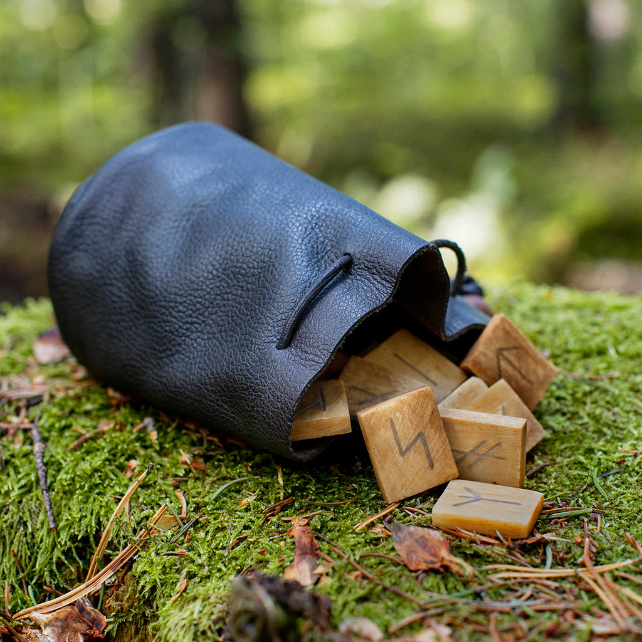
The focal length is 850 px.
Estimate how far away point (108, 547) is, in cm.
23.1
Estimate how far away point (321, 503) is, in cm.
22.2
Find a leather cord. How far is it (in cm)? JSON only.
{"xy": [310, 298], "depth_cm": 22.2}
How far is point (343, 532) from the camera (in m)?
0.210
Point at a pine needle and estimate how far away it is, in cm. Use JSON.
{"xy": [98, 577], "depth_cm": 22.1}
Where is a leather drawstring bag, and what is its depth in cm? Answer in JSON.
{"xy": [234, 283], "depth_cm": 23.8}
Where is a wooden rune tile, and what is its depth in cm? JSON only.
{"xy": [407, 444], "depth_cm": 22.0}
